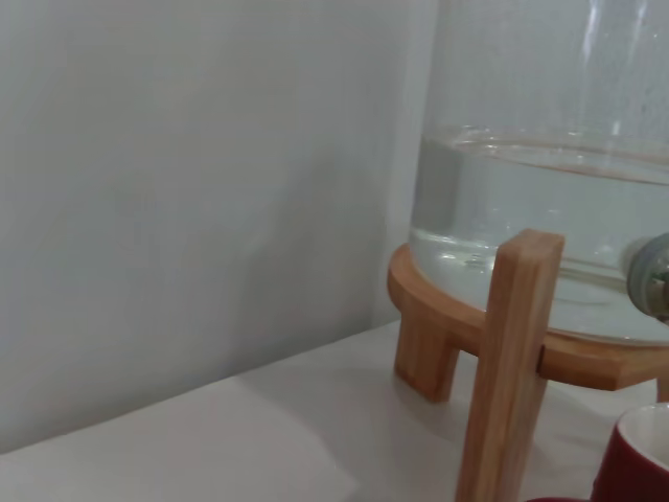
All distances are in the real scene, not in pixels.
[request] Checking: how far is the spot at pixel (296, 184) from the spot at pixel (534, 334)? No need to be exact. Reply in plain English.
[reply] About 201 mm, straight-line.
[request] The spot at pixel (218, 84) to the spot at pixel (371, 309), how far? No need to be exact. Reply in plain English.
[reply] It's about 209 mm.
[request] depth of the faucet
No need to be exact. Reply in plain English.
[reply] Looks like 216 mm.
